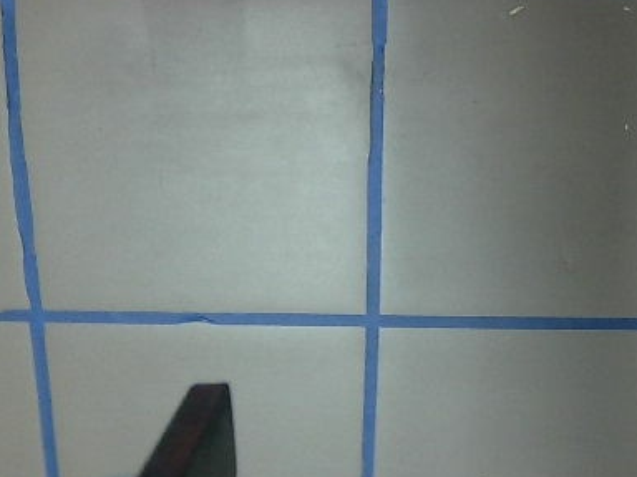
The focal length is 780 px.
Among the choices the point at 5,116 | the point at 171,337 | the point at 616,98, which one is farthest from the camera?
the point at 171,337

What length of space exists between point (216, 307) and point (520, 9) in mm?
297

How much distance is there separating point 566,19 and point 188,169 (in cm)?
27.2

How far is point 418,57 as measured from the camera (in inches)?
19.78

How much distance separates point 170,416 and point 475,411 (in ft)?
0.759

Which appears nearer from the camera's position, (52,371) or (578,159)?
(578,159)

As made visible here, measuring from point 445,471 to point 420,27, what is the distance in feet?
1.122

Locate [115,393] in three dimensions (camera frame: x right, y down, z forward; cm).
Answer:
(-15.0, 11.5, 60.7)

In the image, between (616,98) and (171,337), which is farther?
(171,337)

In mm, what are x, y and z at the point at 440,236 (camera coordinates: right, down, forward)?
(86, -2, 544)

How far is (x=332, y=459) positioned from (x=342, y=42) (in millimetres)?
320

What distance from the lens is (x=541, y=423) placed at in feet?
1.933

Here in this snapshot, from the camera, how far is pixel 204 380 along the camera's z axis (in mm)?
598

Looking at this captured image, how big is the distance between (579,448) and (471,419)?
89mm

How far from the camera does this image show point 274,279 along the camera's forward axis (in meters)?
0.565

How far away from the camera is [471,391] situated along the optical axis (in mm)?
584

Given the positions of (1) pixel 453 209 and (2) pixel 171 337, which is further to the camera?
(2) pixel 171 337

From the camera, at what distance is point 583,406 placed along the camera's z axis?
58.1 centimetres

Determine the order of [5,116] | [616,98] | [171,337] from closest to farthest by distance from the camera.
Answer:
[616,98]
[5,116]
[171,337]

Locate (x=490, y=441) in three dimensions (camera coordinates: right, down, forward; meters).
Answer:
(0.133, 0.158, 0.598)

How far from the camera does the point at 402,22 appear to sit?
0.496 meters

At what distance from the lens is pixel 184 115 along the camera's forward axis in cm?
52.8

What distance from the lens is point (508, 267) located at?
1.797 ft
